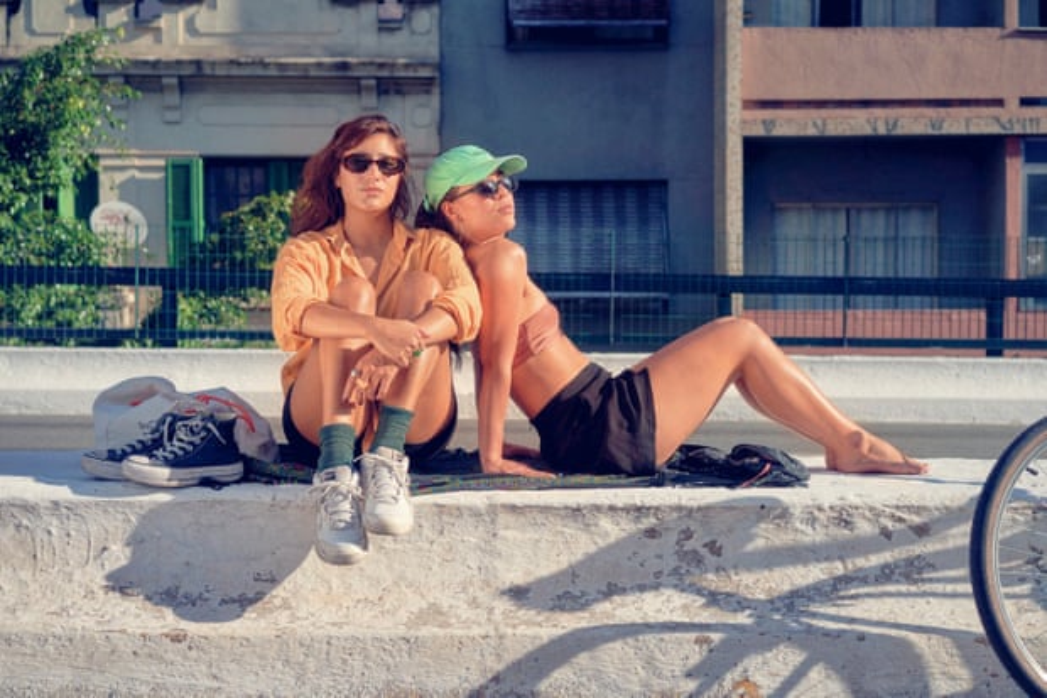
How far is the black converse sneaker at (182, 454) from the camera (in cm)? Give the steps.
Edge pixels: (121, 466), (243, 457)
Physical size across the line of sight ≈ 35.3 cm
Size in pixels = √((243 − 121)² + (466 − 457)²) = 122 px
Focal length ≈ 1290 px
Depth = focal length × physical size ÷ size in pixels = 1290 × 35.3 ÷ 122 = 373.3 cm
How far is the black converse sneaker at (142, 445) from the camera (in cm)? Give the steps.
Edge pixels: (83, 470), (195, 414)
Physical size across the line of sight ≈ 37.0 cm
Size in pixels = √((195 − 83)² + (470 − 414)²) = 125 px
Depth = focal length × physical size ÷ size in pixels = 1290 × 37.0 ÷ 125 = 381.8 cm
